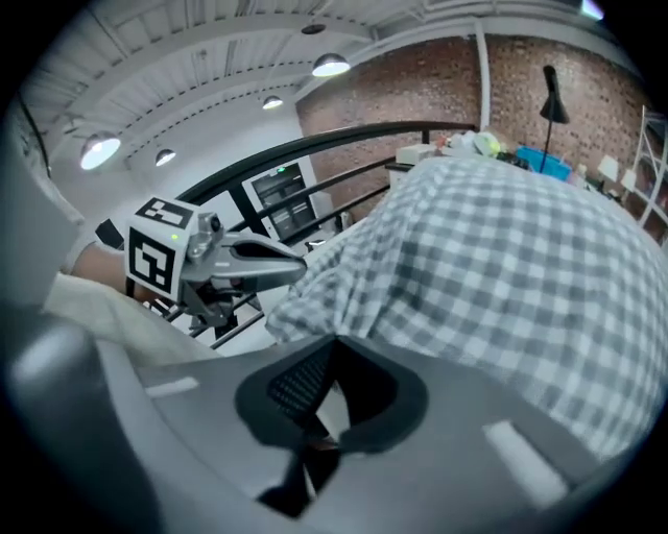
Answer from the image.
depth to pixel <192, 223>: 12.7 centimeters
nearest to cam (pixel <191, 215>|pixel <199, 171>): pixel <191, 215>
distance camera to pixel <211, 278>: 12.3 centimeters
est. distance pixel <199, 171> to pixel <365, 181>: 509.2 centimeters
pixel <192, 223> / pixel <191, 215> distance: 1.3 centimeters
